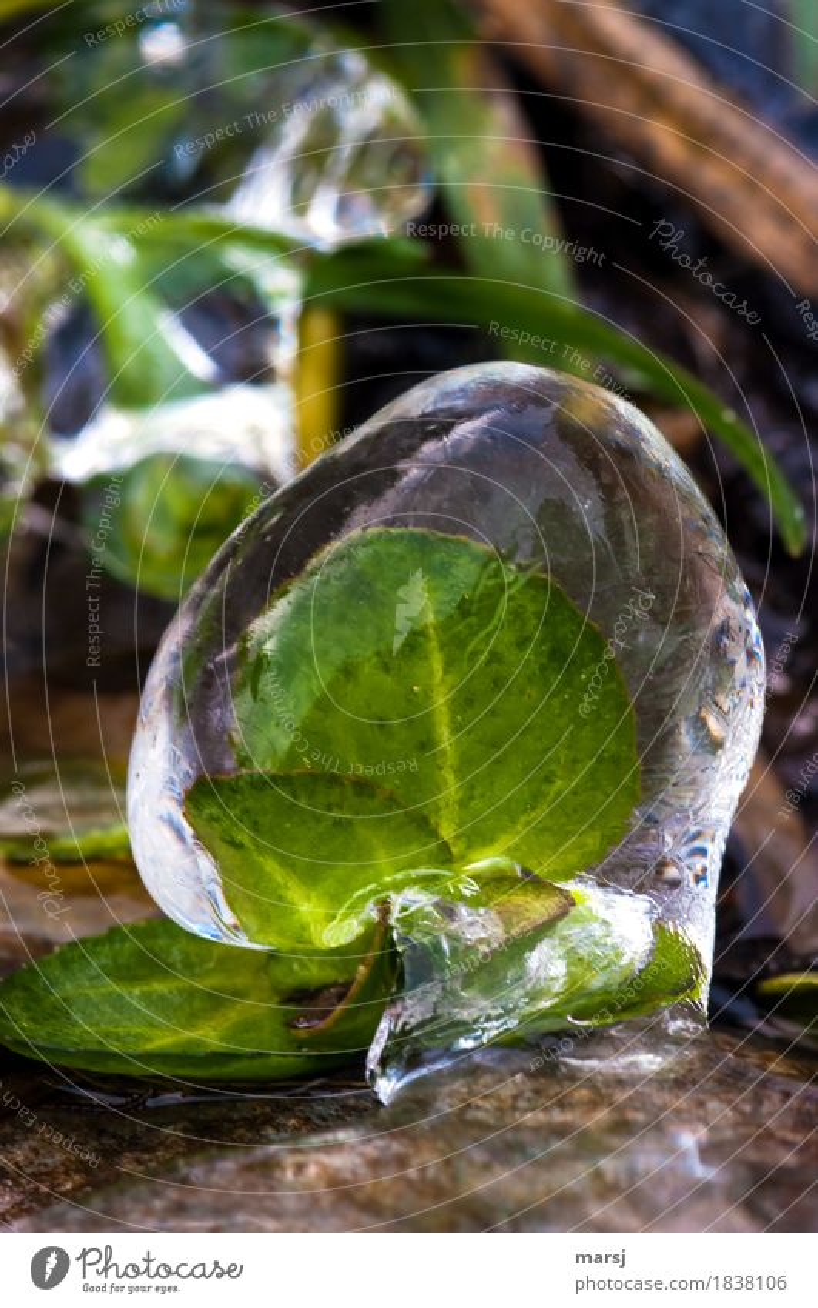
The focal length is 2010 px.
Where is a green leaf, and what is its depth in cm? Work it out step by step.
Location: (561, 330)
Endpoints: (325, 256), (801, 506)
Size in pixels = sqrt((801 - 325)^2 + (506 - 256)^2) = 538 px
True size: about 4.5 cm
Depth = focal length * true size / size in pixels = 2010 * 4.5 / 538 = 16.8 cm
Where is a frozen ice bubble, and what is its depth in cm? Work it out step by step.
Location: (462, 715)
Endpoints: (376, 1085), (579, 382)
Size in pixels = sqrt((579 - 376)^2 + (1085 - 382)^2) = 732 px
True size: about 3.9 cm
Depth = focal length * true size / size in pixels = 2010 * 3.9 / 732 = 10.7 cm
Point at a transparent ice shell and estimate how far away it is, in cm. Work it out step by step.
Location: (616, 578)
Endpoints: (376, 1083), (598, 393)
Size in pixels = sqrt((598 - 376)^2 + (1083 - 393)^2) = 725 px
True size: about 3.9 cm
Depth = focal length * true size / size in pixels = 2010 * 3.9 / 725 = 10.8 cm
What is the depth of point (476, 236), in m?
0.189
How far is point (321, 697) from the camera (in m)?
0.105
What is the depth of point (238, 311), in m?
0.213
